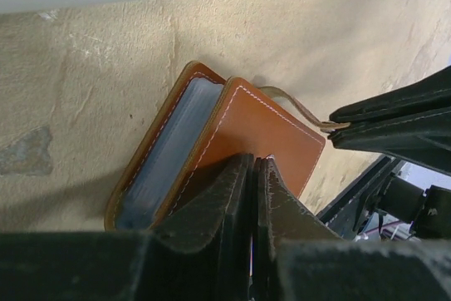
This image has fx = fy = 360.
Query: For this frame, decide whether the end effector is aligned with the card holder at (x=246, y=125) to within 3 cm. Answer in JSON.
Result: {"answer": true}
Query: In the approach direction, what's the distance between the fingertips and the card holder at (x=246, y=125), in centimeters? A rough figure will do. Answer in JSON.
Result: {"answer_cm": 1}
